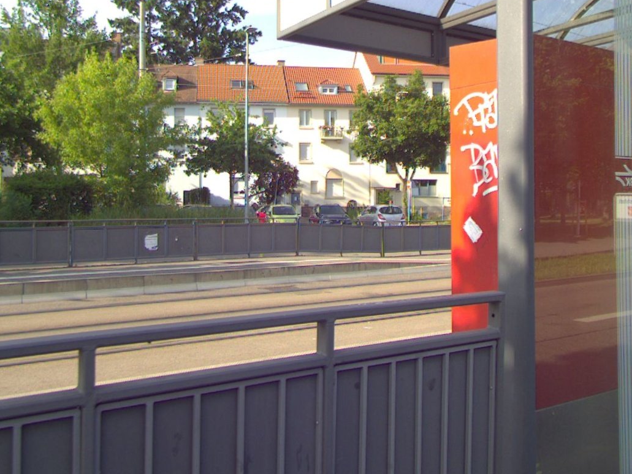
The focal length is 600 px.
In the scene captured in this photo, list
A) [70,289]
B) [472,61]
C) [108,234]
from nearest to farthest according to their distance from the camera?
[472,61]
[70,289]
[108,234]

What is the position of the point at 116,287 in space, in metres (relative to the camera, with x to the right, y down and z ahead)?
(-3.46, 0.84, 10.33)

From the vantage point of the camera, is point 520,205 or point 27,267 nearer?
point 520,205

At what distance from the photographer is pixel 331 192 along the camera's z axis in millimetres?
54483

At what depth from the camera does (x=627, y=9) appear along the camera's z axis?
8.50 ft

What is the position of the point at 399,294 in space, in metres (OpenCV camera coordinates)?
(1.39, 0.92, 10.34)

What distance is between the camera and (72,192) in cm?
2312

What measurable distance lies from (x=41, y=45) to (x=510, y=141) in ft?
135

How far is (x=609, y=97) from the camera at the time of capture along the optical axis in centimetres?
268

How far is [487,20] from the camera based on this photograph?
2.31m

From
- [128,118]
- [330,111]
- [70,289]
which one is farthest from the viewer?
[330,111]

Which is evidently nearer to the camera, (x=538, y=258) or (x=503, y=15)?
(x=503, y=15)

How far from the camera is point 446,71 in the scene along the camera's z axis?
283 centimetres

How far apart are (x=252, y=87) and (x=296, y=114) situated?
460cm

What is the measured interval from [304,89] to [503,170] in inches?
2100

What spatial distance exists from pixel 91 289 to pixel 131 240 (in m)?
3.36

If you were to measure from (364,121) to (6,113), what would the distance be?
26179 millimetres

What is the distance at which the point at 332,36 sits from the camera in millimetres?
3981

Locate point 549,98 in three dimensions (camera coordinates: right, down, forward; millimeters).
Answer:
(1007, -578, 2643)

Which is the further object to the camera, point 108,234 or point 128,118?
point 128,118

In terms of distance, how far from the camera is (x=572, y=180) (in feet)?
9.03

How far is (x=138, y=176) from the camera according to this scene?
23.8 m

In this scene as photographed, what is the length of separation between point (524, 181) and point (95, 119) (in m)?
25.0
